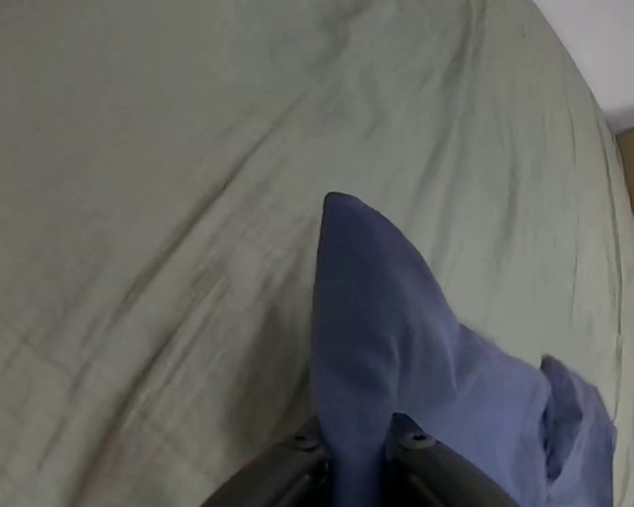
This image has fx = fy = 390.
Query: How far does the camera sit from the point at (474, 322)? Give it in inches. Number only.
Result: 9.4
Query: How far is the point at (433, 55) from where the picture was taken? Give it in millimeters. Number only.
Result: 295
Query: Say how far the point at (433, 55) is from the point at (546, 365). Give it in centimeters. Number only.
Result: 29.1
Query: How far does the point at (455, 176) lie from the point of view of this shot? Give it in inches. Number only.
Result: 10.4
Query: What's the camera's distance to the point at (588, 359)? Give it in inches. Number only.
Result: 14.6
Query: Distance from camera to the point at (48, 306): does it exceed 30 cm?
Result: nope
